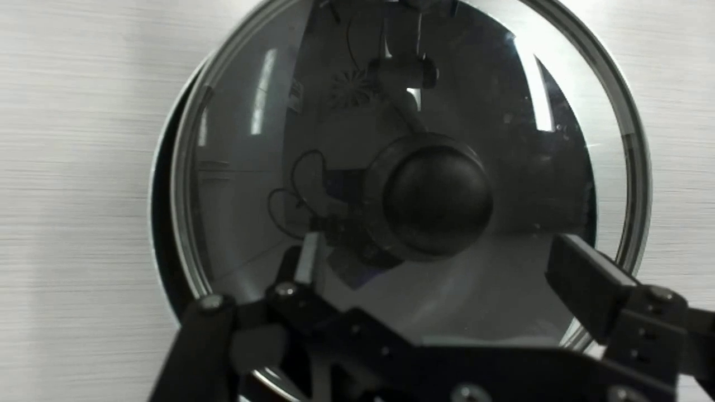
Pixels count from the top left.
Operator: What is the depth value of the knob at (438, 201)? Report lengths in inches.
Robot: 7.1 inches.
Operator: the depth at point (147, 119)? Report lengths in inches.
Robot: 11.9 inches.
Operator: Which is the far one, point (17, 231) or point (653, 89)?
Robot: Point (653, 89).
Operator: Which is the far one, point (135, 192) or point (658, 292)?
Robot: Point (135, 192).
